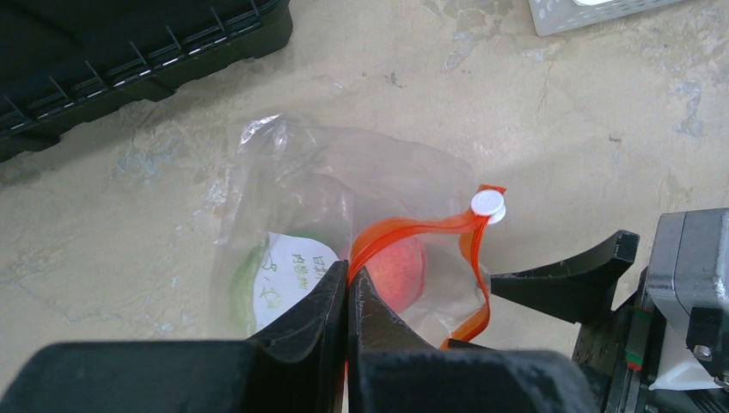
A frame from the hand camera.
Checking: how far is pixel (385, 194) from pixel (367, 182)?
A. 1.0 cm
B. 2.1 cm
B
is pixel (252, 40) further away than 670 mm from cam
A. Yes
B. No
B
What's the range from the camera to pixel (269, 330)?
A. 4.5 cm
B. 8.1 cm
B
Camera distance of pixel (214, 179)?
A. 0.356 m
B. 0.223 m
A
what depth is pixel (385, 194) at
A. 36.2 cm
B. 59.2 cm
A
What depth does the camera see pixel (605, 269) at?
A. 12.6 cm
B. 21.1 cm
B
